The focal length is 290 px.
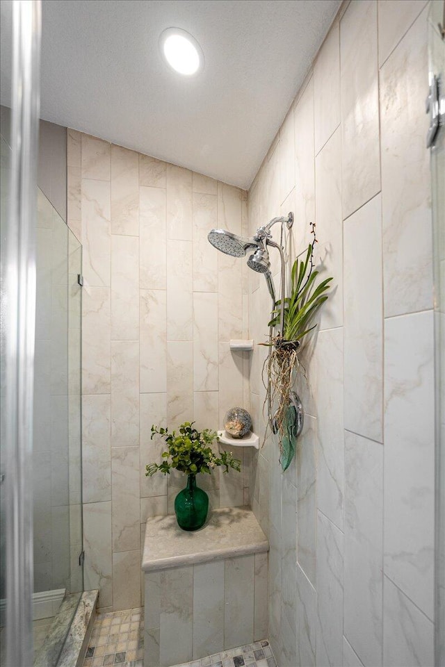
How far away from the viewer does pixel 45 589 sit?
945 mm

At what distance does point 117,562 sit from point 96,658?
29 cm

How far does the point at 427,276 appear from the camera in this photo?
17.8 inches

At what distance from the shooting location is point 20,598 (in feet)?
1.34

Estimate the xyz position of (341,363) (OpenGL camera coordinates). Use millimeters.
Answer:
(282, -70, -692)

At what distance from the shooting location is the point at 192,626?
44.0 inches

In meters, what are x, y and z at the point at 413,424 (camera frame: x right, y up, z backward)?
(0.31, -0.15, -0.48)

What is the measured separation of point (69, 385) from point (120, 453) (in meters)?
0.41

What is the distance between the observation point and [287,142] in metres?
1.01

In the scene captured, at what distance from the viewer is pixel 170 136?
1221 mm

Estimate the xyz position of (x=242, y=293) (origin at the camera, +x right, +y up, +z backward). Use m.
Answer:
(0.10, 0.21, -1.51)

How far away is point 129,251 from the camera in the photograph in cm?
138

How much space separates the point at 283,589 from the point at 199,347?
992mm

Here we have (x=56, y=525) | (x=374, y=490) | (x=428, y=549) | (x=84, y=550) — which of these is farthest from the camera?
(x=84, y=550)

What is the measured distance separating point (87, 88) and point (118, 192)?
40 centimetres

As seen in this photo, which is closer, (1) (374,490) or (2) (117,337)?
(1) (374,490)

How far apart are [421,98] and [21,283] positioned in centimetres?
67

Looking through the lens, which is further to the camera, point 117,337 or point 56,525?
point 117,337

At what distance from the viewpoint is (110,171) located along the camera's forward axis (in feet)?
4.49

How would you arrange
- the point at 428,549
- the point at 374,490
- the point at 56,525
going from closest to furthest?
the point at 428,549 < the point at 374,490 < the point at 56,525

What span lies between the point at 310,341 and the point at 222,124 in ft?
2.88

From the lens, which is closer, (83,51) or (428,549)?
(428,549)

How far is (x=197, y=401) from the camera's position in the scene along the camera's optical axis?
144 cm
